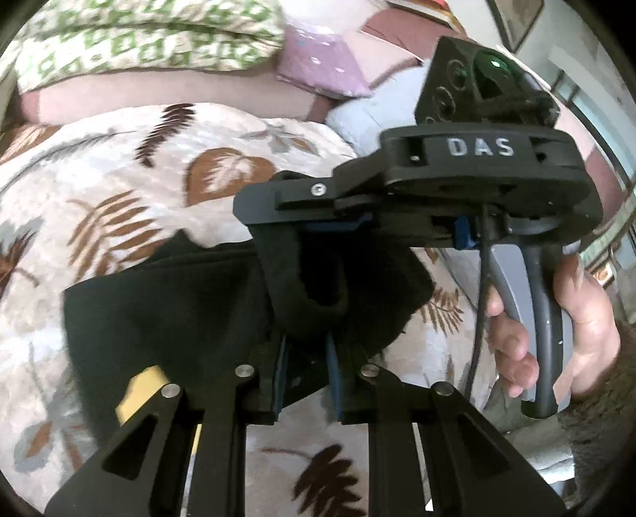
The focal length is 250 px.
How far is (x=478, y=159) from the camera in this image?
1.71 inches

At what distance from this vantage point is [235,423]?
0.054 m

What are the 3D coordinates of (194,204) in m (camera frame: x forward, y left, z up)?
(0.245, 0.122, 0.062)

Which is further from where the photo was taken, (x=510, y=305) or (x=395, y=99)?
(x=395, y=99)

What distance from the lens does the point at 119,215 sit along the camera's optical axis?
0.191 metres

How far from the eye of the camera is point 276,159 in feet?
1.225

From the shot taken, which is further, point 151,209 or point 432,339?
point 432,339

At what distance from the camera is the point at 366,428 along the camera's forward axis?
0.175m

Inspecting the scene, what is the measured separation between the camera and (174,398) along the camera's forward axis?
6.1 cm

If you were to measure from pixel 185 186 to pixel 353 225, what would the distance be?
0.748ft

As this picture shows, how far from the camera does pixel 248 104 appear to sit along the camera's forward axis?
1.428ft

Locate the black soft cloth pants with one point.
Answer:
(171,315)

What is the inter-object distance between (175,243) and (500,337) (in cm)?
22.8

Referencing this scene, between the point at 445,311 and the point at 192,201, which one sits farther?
the point at 445,311

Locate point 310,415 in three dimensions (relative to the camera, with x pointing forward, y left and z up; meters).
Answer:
(0.168, -0.004, -0.123)

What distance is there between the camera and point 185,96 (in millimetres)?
345

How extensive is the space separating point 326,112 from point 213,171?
423mm

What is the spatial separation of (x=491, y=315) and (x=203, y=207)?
272 mm
